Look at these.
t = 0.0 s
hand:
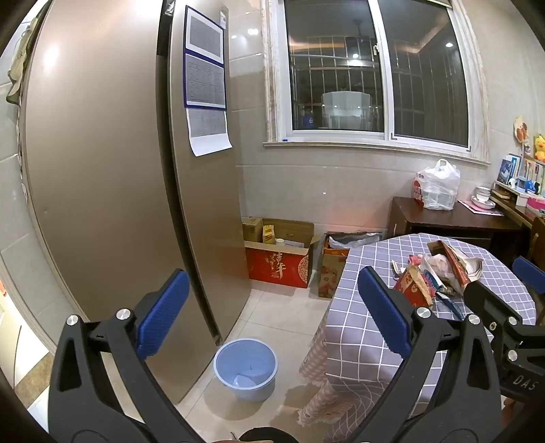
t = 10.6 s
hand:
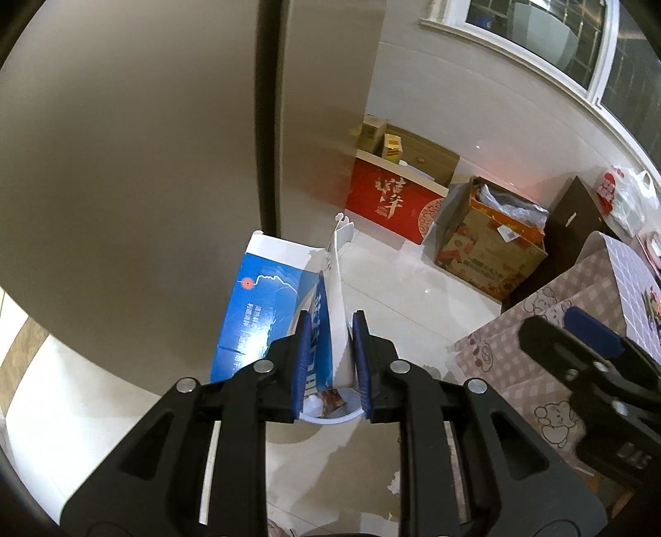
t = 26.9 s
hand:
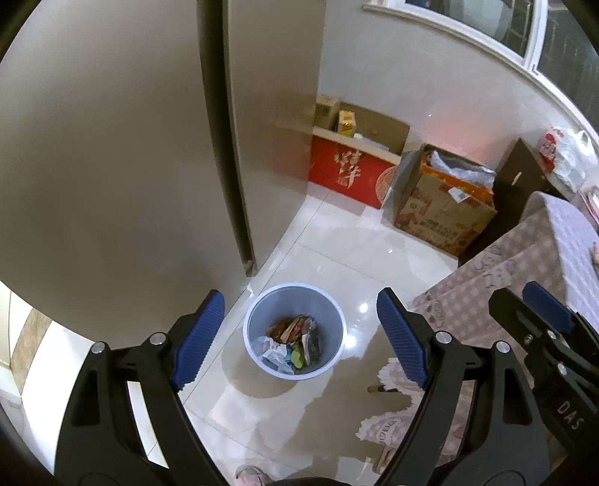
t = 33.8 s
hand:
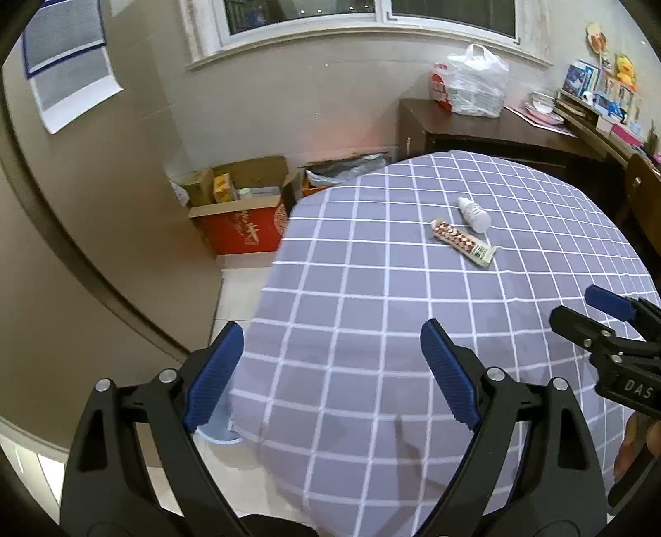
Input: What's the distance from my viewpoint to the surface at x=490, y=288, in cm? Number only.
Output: 20.9
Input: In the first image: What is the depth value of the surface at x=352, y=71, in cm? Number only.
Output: 115.3
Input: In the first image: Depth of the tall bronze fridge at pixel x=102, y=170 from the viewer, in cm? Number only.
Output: 38.1
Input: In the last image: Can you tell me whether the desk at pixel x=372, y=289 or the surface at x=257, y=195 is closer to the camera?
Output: desk at pixel x=372, y=289
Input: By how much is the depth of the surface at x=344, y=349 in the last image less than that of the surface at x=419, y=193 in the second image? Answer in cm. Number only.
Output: 79.3
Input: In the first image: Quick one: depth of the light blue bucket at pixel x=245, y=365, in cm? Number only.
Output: 79.7
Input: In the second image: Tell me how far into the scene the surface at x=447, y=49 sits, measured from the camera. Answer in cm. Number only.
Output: 69.8
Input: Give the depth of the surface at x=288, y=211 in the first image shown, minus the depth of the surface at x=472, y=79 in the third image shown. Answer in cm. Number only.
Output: 86.7
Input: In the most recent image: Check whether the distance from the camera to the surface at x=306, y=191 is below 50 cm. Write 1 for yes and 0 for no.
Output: 0
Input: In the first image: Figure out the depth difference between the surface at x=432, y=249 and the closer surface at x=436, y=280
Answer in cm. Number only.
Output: 8.7
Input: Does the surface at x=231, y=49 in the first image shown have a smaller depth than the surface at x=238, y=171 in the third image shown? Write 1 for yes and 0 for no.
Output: 0
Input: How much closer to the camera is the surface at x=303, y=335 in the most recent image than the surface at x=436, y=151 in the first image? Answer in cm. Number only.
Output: 80.0
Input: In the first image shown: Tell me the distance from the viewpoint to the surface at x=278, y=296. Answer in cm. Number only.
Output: 134.8
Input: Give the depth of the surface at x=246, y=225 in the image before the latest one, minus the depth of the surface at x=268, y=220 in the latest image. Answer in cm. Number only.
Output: -42.2
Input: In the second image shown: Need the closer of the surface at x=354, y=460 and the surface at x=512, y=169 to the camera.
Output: surface at x=354, y=460
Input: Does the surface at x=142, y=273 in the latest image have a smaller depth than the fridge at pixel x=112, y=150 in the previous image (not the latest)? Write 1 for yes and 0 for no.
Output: 0
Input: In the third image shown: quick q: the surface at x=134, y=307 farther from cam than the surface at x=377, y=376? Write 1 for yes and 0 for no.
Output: 0
